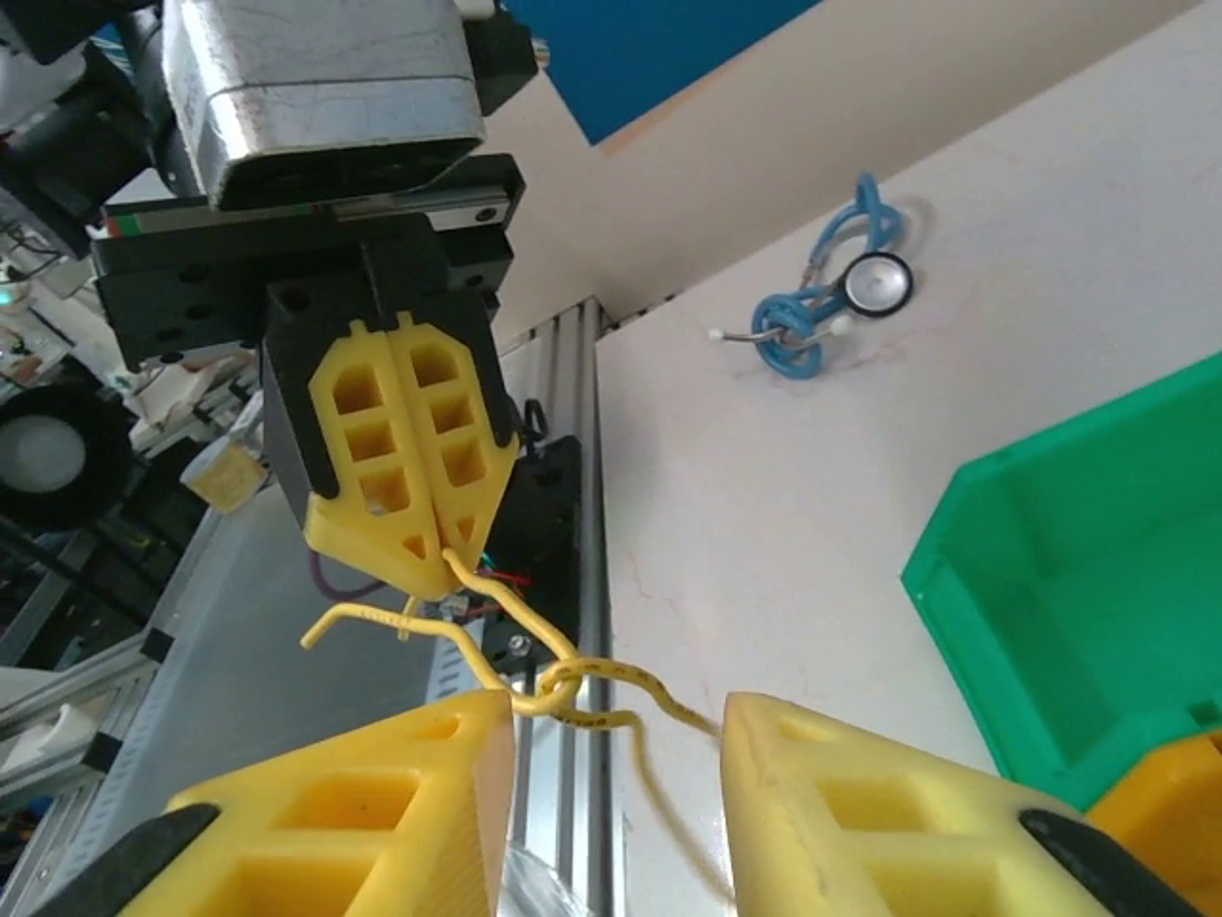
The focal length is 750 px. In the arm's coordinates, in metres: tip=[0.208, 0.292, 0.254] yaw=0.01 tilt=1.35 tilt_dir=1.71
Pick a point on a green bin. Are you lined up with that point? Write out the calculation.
Green bin: pixel (1062, 577)
Spot straight below the gripper: below the picture
Gap right in the picture: about 0.084 m
Gap up in the picture: about 0.158 m
Picture right, in the arm's axes = (cos(yaw), sin(yaw)) = (cos(0.01), sin(0.01)) = (1.000, 0.010)
Picture up, in the arm's axes = (-sin(yaw), cos(yaw)) = (-0.010, 1.000)
Move = gap right * picture right + gap up * picture up = 0.084 * (1.000, 0.010) + 0.158 * (-0.010, 1.000) = (0.082, 0.159) m
New position = tip + move = (0.208, 0.292) + (0.082, 0.159) = (0.290, 0.451) m
Distance to move = sqrt(0.082^2 + 0.159^2) = 0.179 m
Lined up (within 0.02 m)? 0.179 >= 0.02, so no
